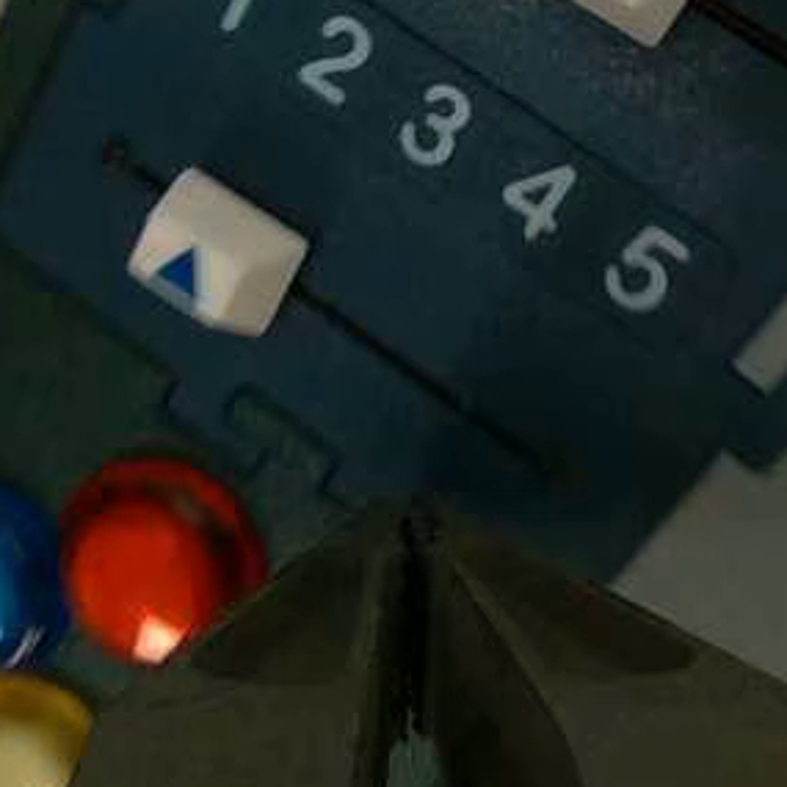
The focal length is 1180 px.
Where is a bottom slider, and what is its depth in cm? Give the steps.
Pixel: (222, 252)
Opposite edges: (147, 212), (284, 301)
Span in pixels = sqrt((284 - 147)**2 + (301 - 212)**2) = 163 px
Actual span ~ 2.1 cm
Distance from the camera = focal length * actual span / span in pixels = 1180 * 2.1 / 163 = 15.2 cm
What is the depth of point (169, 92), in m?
0.154
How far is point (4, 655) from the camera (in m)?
0.181
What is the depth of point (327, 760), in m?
0.077
